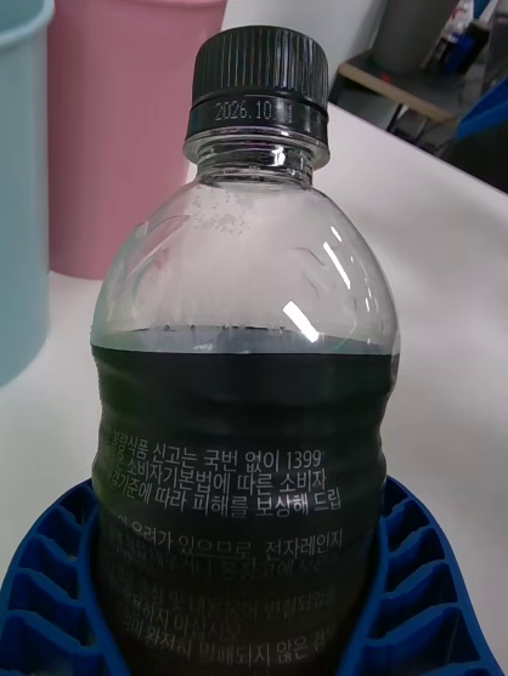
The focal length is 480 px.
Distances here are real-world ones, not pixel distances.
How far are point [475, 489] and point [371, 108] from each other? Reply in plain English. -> About 1.430 meters apart.
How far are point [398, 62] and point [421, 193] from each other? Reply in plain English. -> About 0.972 meters apart.
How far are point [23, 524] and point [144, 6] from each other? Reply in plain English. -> About 0.299 meters apart.
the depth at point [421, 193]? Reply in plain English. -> Roughly 0.674 meters.
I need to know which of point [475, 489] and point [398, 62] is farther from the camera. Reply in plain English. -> Point [398, 62], by depth.
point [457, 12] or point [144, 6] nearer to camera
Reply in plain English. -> Point [144, 6] is closer.
